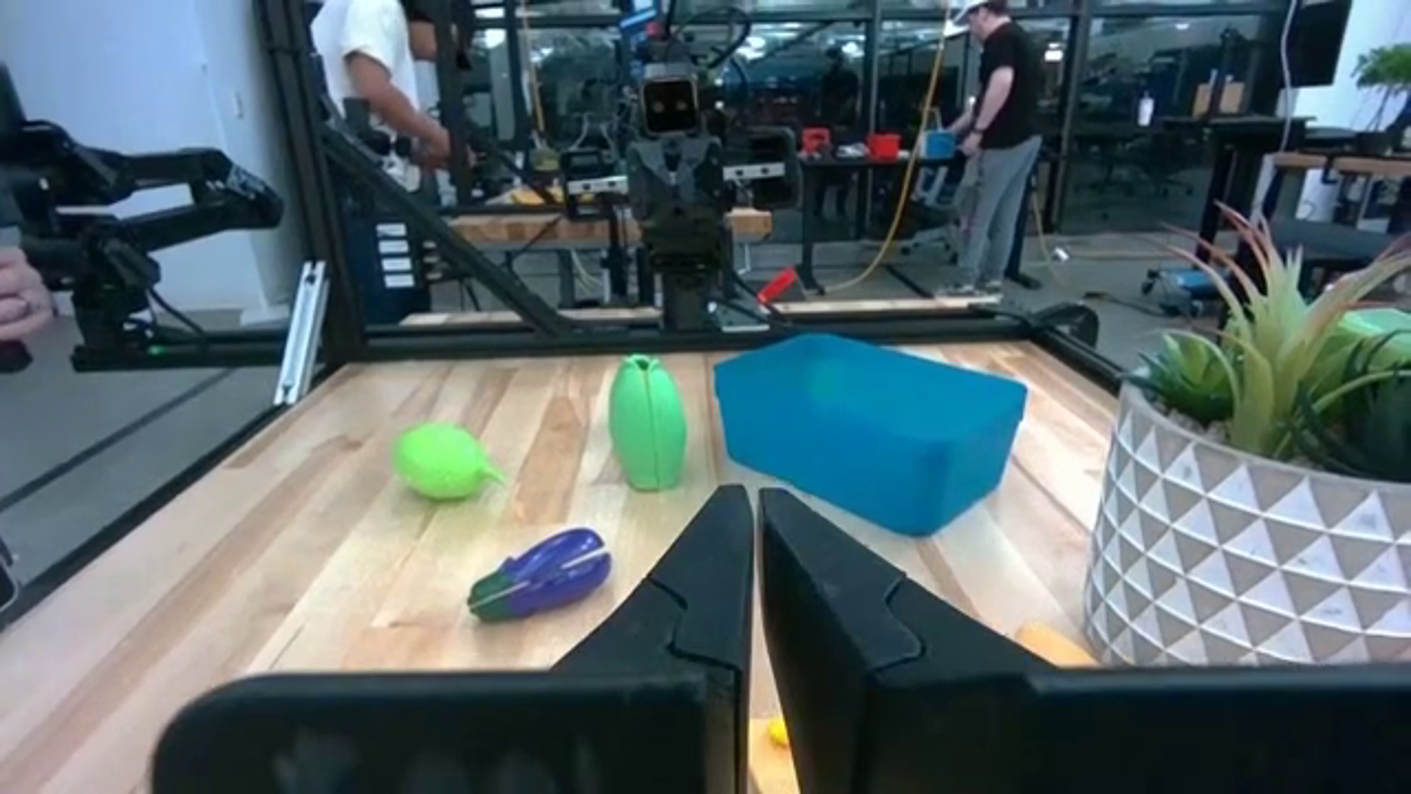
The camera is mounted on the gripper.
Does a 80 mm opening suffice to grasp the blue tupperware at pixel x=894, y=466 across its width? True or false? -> false
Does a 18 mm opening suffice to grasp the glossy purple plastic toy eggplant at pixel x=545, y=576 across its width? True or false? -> false
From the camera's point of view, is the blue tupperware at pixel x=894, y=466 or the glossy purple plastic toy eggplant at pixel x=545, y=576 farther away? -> the blue tupperware
